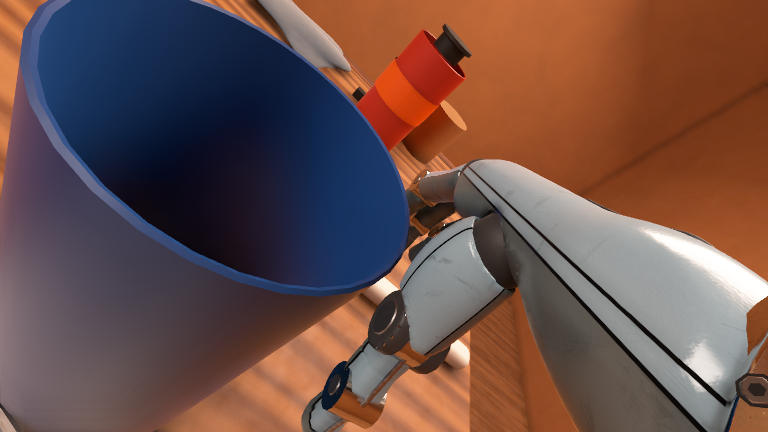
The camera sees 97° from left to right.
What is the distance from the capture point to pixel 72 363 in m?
0.13

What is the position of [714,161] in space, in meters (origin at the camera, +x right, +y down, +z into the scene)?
(1.994, -0.329, 2.050)

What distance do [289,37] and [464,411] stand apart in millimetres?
763

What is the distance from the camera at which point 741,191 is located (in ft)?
5.91

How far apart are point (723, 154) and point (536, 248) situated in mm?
2821

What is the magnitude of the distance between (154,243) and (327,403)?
8.4 centimetres

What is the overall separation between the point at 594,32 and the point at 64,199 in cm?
282.2

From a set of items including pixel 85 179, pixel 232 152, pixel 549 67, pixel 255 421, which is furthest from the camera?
pixel 549 67

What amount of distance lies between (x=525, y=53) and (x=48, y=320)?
2736 mm

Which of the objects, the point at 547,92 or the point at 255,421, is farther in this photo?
the point at 547,92

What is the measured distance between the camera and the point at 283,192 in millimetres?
248

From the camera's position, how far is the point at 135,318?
0.343ft

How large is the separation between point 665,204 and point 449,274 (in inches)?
103.91

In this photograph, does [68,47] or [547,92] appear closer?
[68,47]

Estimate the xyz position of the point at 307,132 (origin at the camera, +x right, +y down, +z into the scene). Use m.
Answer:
(-0.050, -0.054, 0.220)

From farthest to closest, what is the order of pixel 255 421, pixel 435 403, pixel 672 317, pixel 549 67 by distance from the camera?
pixel 549 67
pixel 435 403
pixel 255 421
pixel 672 317

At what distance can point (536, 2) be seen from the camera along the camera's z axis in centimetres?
218.1

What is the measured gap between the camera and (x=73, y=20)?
112 mm

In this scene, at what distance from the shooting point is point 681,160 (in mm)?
2243

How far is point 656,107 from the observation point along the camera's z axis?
2.35 m

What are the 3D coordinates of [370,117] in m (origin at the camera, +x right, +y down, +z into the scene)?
(-0.027, -0.200, 0.689)

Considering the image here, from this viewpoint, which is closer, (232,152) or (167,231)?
(232,152)

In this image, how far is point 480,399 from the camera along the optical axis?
65.29 inches
